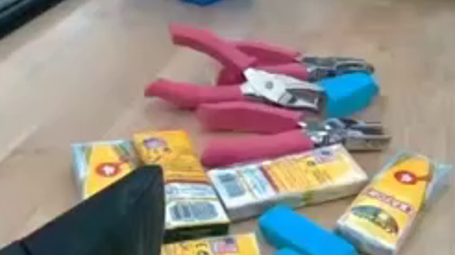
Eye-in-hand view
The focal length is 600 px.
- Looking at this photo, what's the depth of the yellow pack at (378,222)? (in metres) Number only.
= 0.323
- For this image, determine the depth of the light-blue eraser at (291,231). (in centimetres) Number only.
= 31.6
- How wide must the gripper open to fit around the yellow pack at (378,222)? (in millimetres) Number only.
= 32
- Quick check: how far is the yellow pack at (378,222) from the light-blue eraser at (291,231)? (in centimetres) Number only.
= 4.8
